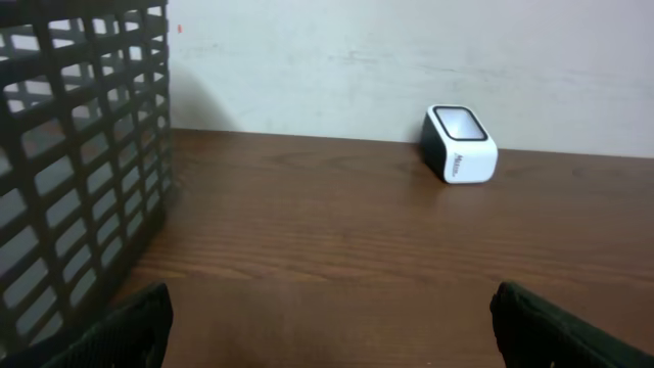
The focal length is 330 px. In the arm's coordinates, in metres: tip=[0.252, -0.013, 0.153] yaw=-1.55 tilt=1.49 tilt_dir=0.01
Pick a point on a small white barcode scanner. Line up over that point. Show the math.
Small white barcode scanner: pixel (457, 143)
Where the gripper would land: below the image
Error right in the image ≈ 0.197 m
Error up in the image ≈ 0.381 m
Image right, in the arm's axes = (cos(yaw), sin(yaw)) = (cos(-1.55), sin(-1.55)) = (0.021, -1.000)
Image up, in the arm's axes = (-sin(yaw), cos(yaw)) = (1.000, 0.021)
Move = error right × image right + error up × image up = 0.197 × (0.021, -1.000) + 0.381 × (1.000, 0.021) = (0.385, -0.189) m
Target = tip + move = (0.252, -0.013) + (0.385, -0.189) = (0.637, -0.202) m
Length of the move = √(0.385² + (-0.189)²) = 0.429 m
Lined up already (within 0.02 m)? 0.429 ≥ 0.02, so no
